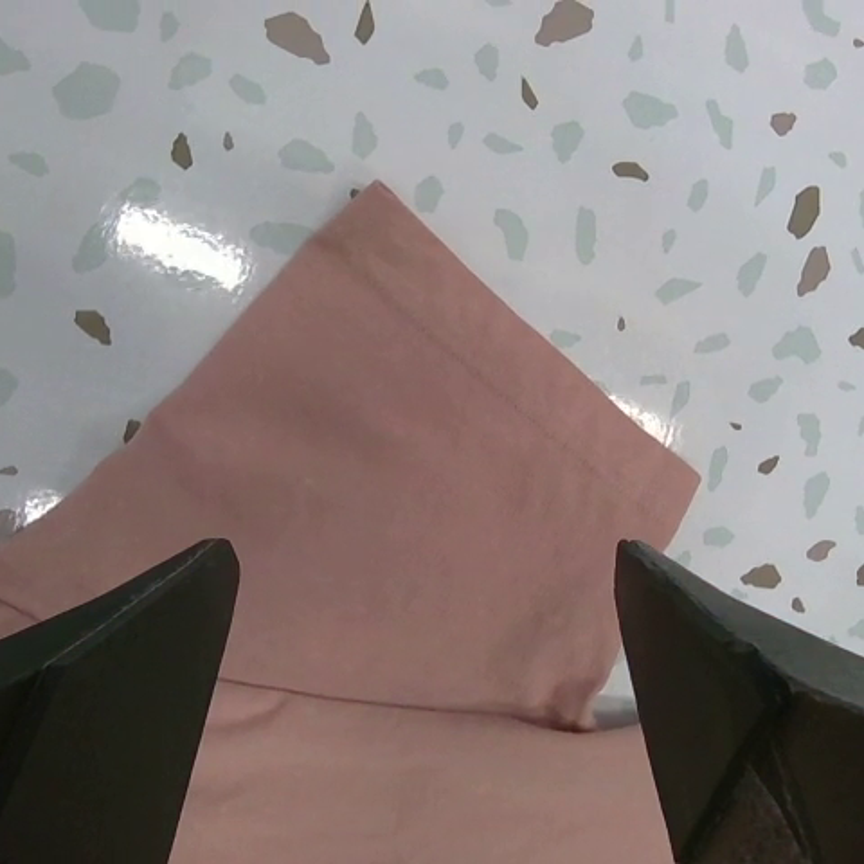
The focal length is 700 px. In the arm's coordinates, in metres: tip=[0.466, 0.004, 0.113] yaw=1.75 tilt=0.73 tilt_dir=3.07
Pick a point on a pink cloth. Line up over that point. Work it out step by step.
Pink cloth: at (423, 486)
Spot straight below the gripper: (371, 469)
Gap right in the picture ~ 0.019 m
Gap up in the picture ~ -0.008 m
Picture right, in the arm's axes = (cos(yaw), sin(yaw)) = (cos(1.75), sin(1.75)) = (-0.178, 0.984)
Picture up, in the arm's axes = (-sin(yaw), cos(yaw)) = (-0.984, -0.178)
Move = gap right * picture right + gap up * picture up = 0.019 * (-0.178, 0.984) + (-0.008) * (-0.984, -0.178) = (0.004, 0.020) m
New position = tip + move = (0.466, 0.004) + (0.004, 0.020) = (0.470, 0.024) m
Length of the move = sqrt(0.004**2 + 0.020**2) = 0.02040 m
Already lined up (within 0.02 m)? 0.02040 >= 0.02, so no
